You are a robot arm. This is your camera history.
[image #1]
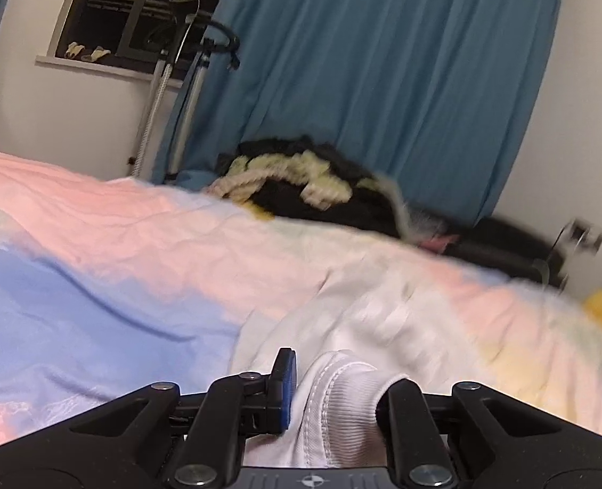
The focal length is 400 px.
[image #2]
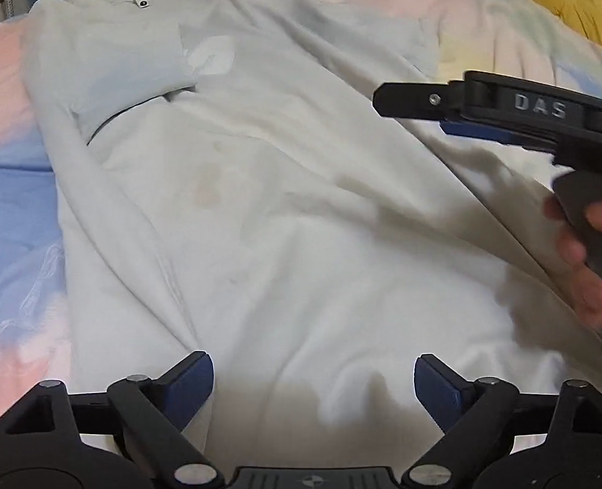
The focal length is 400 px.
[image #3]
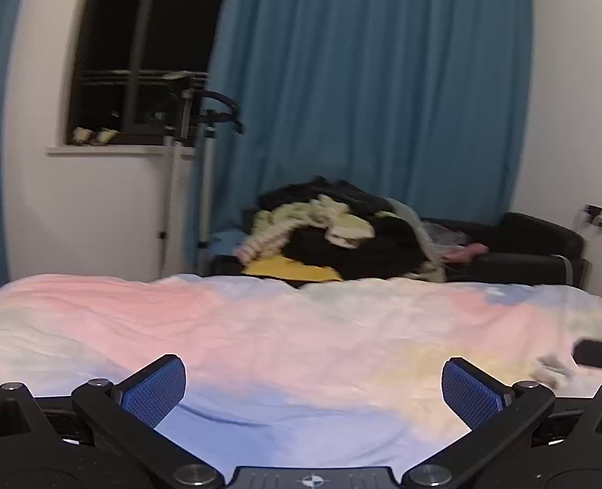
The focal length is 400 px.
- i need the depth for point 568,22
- 4.9 ft from the camera.
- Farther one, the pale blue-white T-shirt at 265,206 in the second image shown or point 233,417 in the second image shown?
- I think the pale blue-white T-shirt at 265,206 in the second image shown.
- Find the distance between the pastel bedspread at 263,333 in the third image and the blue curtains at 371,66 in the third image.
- Roughly 5.0 ft in a straight line.
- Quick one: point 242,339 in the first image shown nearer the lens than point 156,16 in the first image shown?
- yes
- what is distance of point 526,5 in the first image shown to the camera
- Roughly 5.4 ft from the viewpoint.
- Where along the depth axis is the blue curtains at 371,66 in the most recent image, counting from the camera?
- Approximately 5.6 ft.
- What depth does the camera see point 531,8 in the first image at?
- The camera is 5.4 ft from point 531,8 in the first image.
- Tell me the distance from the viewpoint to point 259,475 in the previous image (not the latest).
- 0.2 ft, roughly.
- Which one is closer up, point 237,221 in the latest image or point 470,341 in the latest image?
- Point 470,341 in the latest image is closest.
